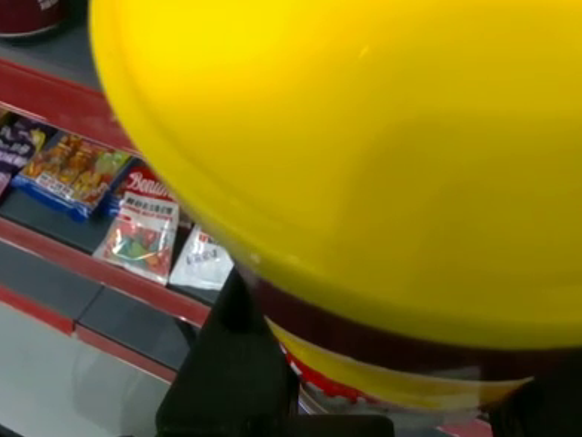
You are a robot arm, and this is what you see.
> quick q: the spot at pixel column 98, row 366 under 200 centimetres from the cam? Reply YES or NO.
YES.
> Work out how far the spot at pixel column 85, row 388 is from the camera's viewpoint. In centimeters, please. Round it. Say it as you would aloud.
One hundred twenty-one centimetres.
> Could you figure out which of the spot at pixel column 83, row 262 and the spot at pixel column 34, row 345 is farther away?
The spot at pixel column 34, row 345.
